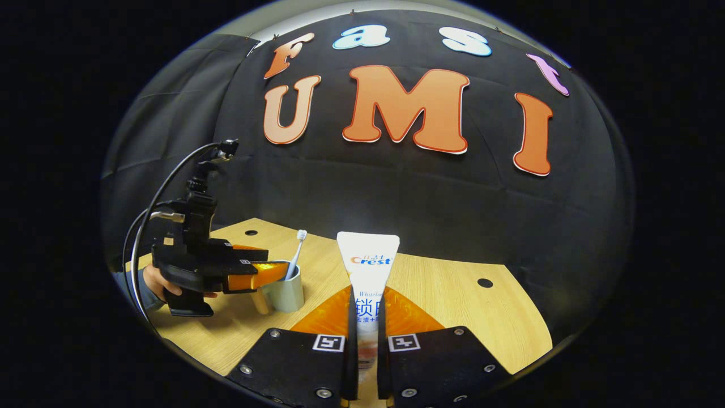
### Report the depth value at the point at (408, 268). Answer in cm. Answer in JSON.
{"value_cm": 50.3}

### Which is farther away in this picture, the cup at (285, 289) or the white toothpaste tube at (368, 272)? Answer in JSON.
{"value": "cup"}

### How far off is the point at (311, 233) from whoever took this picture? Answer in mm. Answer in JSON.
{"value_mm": 715}

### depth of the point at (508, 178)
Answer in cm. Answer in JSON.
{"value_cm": 38.4}

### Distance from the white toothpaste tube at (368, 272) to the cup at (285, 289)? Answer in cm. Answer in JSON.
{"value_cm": 21.4}

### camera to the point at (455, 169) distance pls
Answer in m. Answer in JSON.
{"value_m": 0.442}

